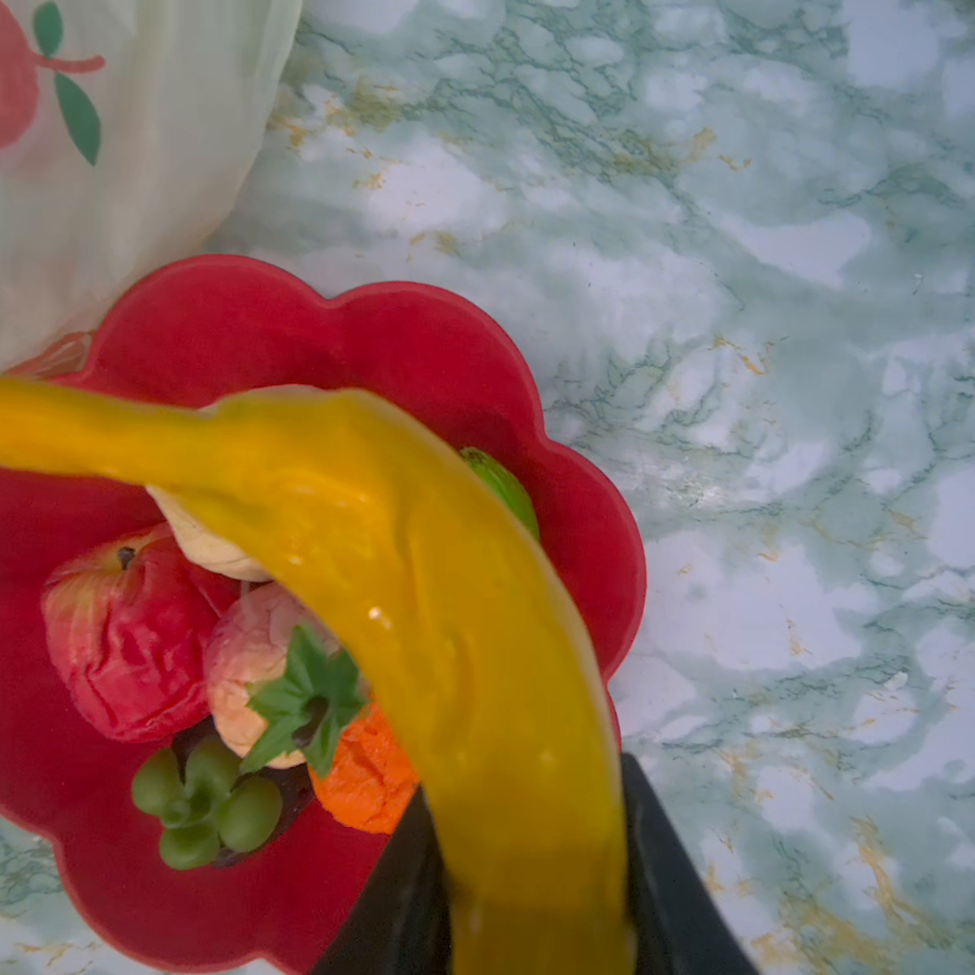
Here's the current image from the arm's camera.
Could the gripper sweep through the whole right half of the photo and hit the part of the red plate @ (220, 327)?
no

If the red plate @ (220, 327) were pushed sideways toward the image's middle, would it go right or left?
right

